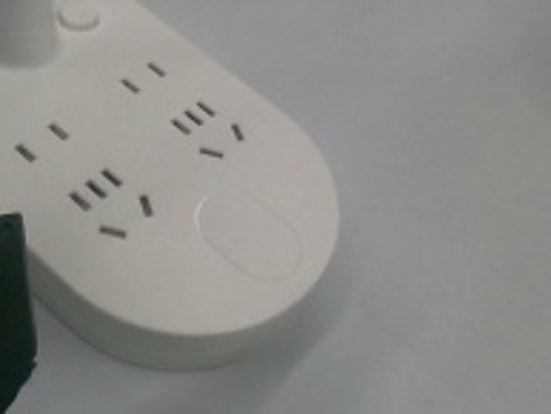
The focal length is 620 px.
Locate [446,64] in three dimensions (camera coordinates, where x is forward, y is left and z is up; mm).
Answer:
(312, -86, 72)

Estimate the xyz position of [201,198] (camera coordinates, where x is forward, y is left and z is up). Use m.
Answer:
(0.196, 0.024, 0.003)

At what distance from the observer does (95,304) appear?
0.17 meters

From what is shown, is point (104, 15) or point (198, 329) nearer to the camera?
point (198, 329)

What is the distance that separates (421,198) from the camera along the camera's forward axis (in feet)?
0.85

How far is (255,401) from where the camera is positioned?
0.647 feet

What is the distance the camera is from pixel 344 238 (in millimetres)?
239

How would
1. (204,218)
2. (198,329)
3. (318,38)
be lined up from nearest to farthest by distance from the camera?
1. (198,329)
2. (204,218)
3. (318,38)

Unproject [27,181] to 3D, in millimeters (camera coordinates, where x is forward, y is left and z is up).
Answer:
(184, 74, 8)

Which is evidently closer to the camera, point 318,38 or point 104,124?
point 104,124

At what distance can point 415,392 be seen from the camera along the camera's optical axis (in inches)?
8.34

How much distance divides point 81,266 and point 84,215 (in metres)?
0.02

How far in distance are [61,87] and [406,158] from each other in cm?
14.5

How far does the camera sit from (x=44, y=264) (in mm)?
173

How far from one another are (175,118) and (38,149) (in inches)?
1.81

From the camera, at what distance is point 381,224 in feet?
0.81

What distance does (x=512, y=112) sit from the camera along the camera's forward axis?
30.4 centimetres

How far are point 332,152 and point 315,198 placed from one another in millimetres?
58

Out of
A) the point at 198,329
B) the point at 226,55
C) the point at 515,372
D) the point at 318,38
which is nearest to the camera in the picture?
the point at 198,329

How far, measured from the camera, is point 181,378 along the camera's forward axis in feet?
0.64

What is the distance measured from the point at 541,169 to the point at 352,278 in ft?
0.39

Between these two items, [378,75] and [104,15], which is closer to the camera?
[104,15]

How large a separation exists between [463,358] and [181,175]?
0.12 m
